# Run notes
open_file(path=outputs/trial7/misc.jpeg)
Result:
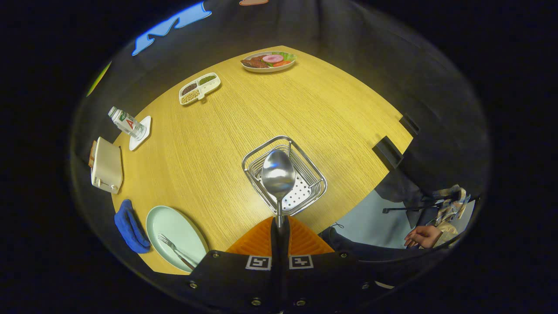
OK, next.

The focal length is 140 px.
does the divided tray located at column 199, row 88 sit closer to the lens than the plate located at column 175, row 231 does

Nope.

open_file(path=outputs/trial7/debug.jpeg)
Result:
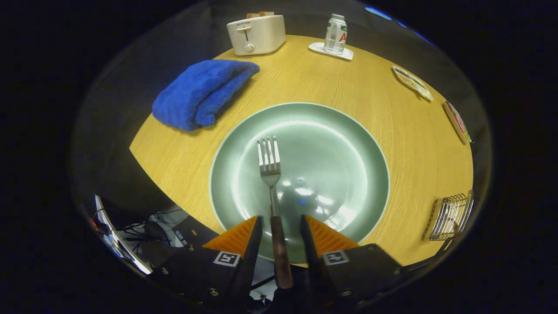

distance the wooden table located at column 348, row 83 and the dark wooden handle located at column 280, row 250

The 3D distance between the wooden table located at column 348, row 83 and the dark wooden handle located at column 280, row 250 comes to 33.3 cm.

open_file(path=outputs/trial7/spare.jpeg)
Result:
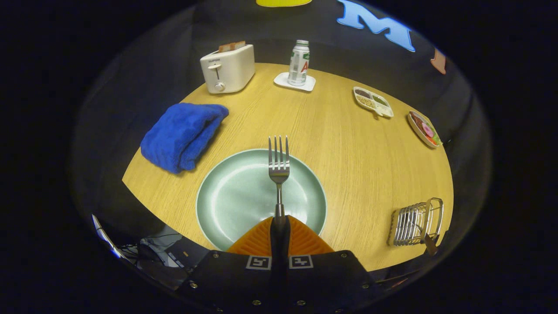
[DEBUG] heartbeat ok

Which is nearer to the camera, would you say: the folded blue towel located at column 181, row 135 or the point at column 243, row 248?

For the folded blue towel located at column 181, row 135 versus the point at column 243, row 248, closer to the camera is the point at column 243, row 248.

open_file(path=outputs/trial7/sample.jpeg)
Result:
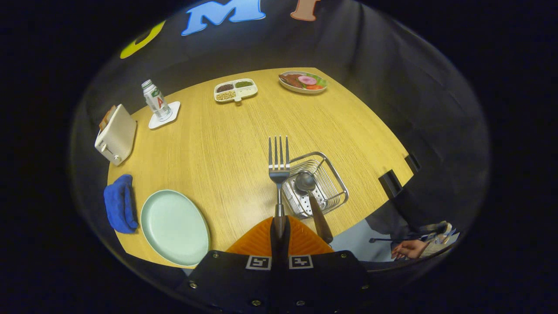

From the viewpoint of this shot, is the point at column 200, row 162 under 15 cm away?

Nope.

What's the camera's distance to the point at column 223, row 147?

The range from the camera to the point at column 223, row 147 is 33.3 cm.

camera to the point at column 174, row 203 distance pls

The camera's distance to the point at column 174, row 203 comes out to 23.3 cm.

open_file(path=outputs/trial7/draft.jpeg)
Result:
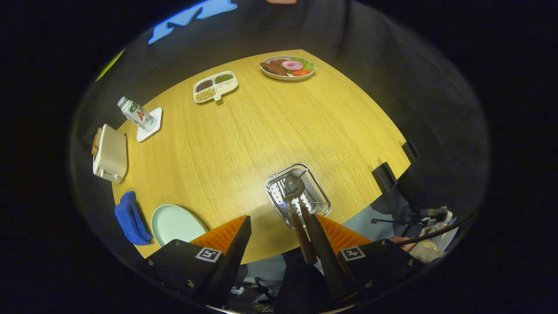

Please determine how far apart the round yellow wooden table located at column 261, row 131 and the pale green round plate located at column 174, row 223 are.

The distance separating the round yellow wooden table located at column 261, row 131 and the pale green round plate located at column 174, row 223 is roughly 35.5 cm.

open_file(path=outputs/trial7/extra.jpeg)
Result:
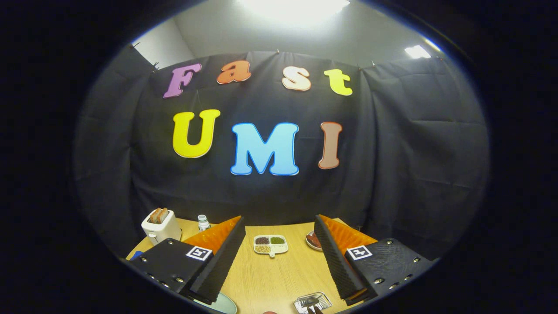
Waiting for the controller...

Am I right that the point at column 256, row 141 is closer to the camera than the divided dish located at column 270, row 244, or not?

Nope.

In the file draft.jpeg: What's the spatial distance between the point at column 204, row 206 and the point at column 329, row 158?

A straight line from the point at column 204, row 206 to the point at column 329, row 158 would be 31.8 cm long.

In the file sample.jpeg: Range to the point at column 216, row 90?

The camera is separated from the point at column 216, row 90 by 46.3 cm.

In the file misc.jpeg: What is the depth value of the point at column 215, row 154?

In camera coordinates, the point at column 215, row 154 has a depth of 29.1 cm.

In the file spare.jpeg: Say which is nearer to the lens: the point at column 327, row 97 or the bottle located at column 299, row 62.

Of the point at column 327, row 97 and the bottle located at column 299, row 62, the camera is closer to the bottle located at column 299, row 62.

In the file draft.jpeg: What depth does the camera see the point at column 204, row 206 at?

The depth of the point at column 204, row 206 is 27.8 cm.

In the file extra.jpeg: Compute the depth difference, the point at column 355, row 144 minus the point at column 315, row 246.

Relative to the point at column 315, row 246, the point at column 355, row 144 is further back by 28.9 cm.

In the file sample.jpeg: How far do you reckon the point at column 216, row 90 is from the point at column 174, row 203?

From the point at column 216, row 90 to the point at column 174, row 203 it is 49.6 cm.

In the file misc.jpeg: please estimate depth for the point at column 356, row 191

From where the picture was taken, the point at column 356, row 191 is about 24.4 cm away.

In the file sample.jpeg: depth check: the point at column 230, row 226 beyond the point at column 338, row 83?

Nope.

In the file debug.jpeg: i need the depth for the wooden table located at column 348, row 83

The estimated depth of the wooden table located at column 348, row 83 from the camera is 22.5 cm.

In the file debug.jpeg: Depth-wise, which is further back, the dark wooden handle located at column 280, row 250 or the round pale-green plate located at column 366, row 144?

Between the dark wooden handle located at column 280, row 250 and the round pale-green plate located at column 366, row 144, the more distant from the lens is the round pale-green plate.

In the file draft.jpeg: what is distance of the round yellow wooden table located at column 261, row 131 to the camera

The z-distance from the camera to the round yellow wooden table located at column 261, row 131 is 34.7 cm.

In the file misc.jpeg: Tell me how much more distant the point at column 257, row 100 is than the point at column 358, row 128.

From the viewpoint, the point at column 257, row 100 is farther than the point at column 358, row 128 by approximately 5.1 cm.

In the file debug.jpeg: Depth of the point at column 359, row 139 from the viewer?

The distance between the lens and the point at column 359, row 139 is 15.6 cm.

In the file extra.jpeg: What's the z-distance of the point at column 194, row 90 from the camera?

Seen from the camera, the point at column 194, row 90 lies at a depth of 63.0 cm.

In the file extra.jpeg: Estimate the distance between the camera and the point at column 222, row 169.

The point at column 222, row 169 lies at roughly 70.6 cm from the camera.

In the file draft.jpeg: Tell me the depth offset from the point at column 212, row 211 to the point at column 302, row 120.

The range offset of the point at column 302, row 120 beyond the point at column 212, row 211 is 8.3 cm.

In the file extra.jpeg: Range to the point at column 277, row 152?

Measured from the camera, the point at column 277, row 152 is 75.0 cm away.

